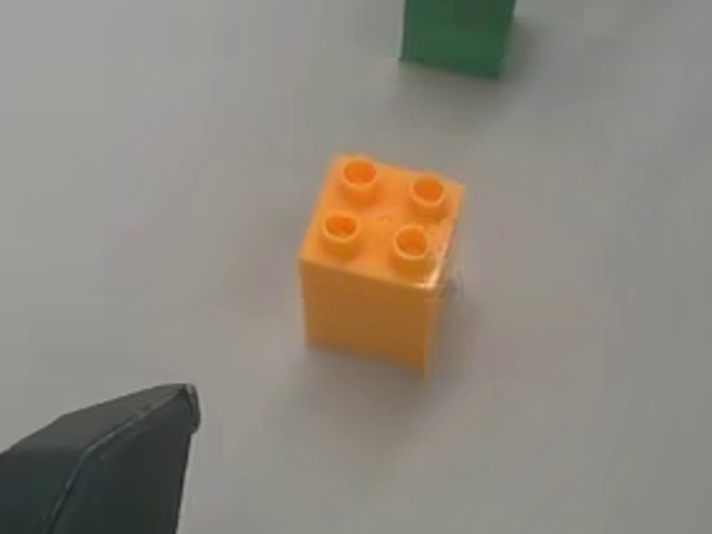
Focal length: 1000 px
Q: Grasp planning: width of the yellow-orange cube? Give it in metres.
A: I'd put it at 0.031 m.
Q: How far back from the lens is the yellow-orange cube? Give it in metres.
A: 0.209 m from the camera.
